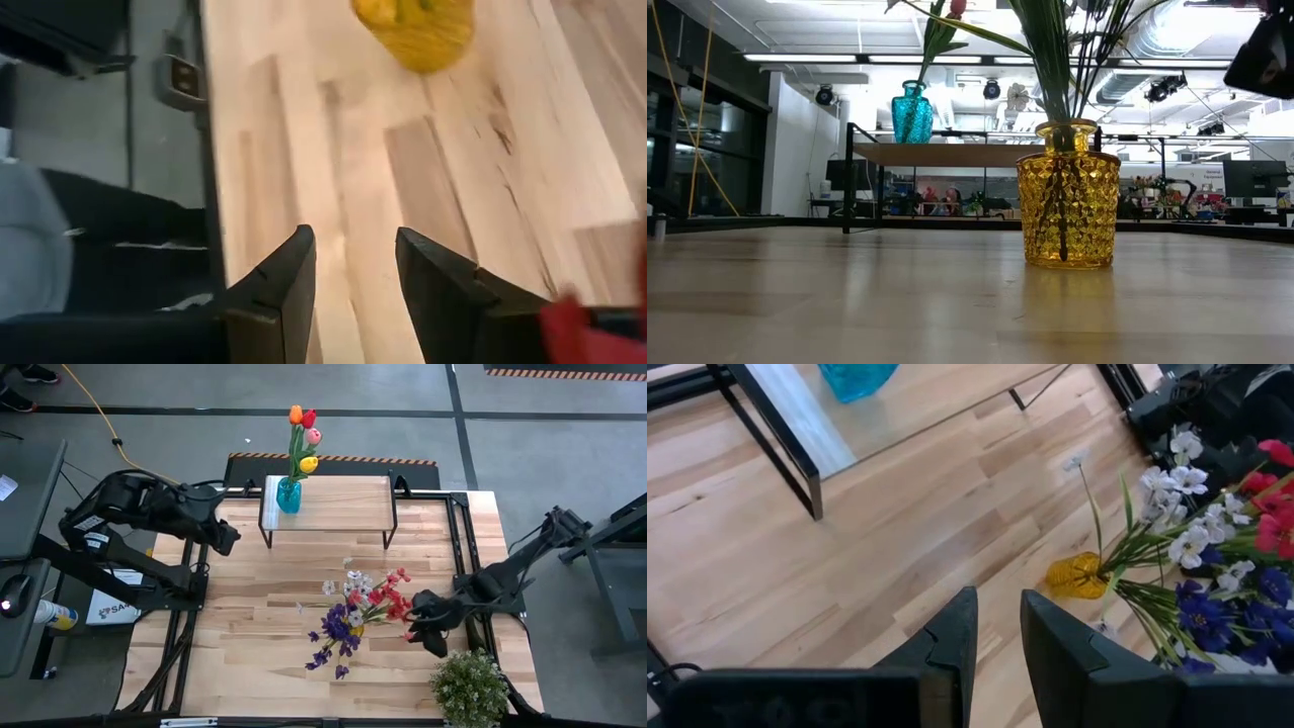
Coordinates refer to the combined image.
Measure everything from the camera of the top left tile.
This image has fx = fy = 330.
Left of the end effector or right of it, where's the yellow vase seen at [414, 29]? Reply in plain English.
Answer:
With the gripper as reference, the yellow vase seen at [414, 29] sits to the right.
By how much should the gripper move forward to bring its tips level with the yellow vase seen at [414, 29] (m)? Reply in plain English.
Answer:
The gripper's remaining advance to be level with the yellow vase seen at [414, 29] is 0.129 m.
